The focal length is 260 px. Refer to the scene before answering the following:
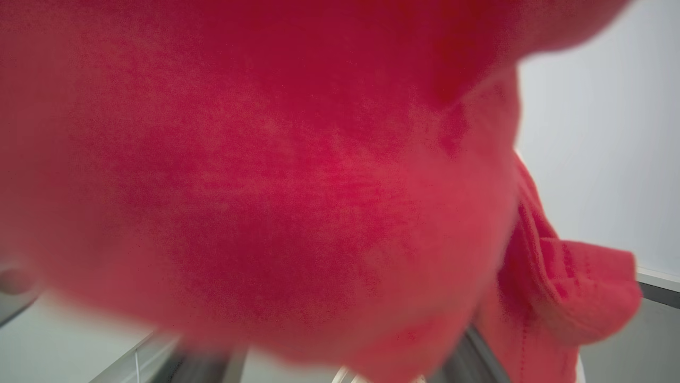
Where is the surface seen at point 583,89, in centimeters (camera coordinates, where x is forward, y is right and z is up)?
(37.5, 38.0, 19.0)

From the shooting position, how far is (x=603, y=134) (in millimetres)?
389

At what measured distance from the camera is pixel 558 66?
15.03 inches

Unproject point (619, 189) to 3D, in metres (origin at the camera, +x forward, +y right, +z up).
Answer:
(0.413, 0.483, 0.041)

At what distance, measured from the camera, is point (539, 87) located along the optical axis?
16.34 inches

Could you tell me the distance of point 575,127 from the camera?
411 mm

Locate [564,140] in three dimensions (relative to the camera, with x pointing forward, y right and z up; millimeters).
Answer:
(433, 397, 127)

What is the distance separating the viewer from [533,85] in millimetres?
419

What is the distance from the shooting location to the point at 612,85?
348mm

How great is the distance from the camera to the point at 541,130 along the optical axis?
451 millimetres

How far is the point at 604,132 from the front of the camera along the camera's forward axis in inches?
15.18

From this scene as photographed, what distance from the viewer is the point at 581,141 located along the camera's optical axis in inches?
16.37

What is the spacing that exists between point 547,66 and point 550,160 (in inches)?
6.59
